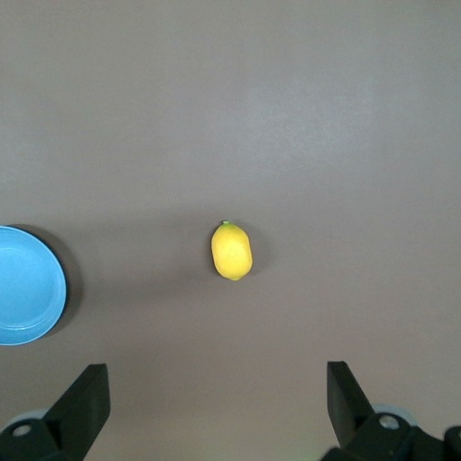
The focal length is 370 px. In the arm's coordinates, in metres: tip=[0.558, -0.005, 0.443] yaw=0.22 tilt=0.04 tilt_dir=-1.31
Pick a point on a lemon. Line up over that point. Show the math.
Lemon: at (231, 250)
Going straight down, the gripper lands at: (232, 230)
Offset right in the picture: about -0.001 m
Offset up in the picture: about -0.026 m
Picture right, in the arm's axes = (cos(yaw), sin(yaw)) = (cos(0.22), sin(0.22)) = (0.976, 0.218)
Picture up, in the arm's axes = (-sin(yaw), cos(yaw)) = (-0.218, 0.976)
Move = offset right * picture right + offset up * picture up = -0.001 * (0.976, 0.218) + (-0.026) * (-0.218, 0.976) = (0.005, -0.026) m
Goal = tip + move = (0.558, -0.005) + (0.005, -0.026) = (0.563, -0.031) m
Distance to move = sqrt(0.005^2 + (-0.026)^2) = 0.026 m
Lined up to begin with (within 0.02 m)? 0.026 >= 0.02, so no
